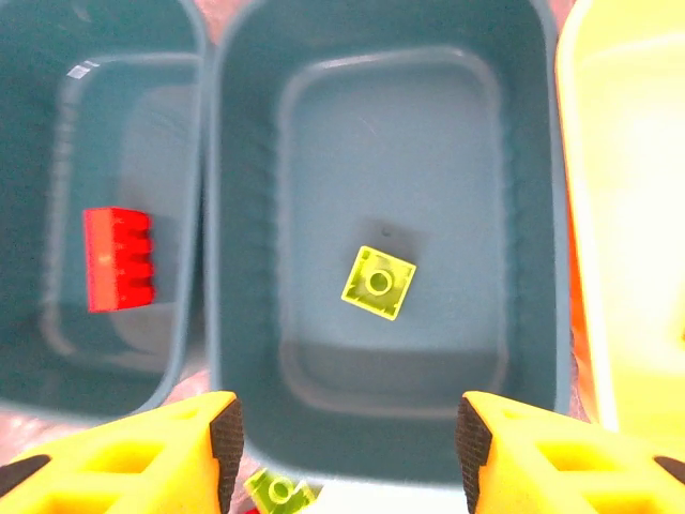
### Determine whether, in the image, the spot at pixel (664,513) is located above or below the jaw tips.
below

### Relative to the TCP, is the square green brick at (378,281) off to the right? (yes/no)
yes

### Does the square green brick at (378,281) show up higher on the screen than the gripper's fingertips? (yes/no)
yes

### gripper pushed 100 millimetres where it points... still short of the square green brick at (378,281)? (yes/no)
yes

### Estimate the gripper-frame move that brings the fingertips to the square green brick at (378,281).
17 millimetres right / 43 millimetres down / 135 millimetres forward

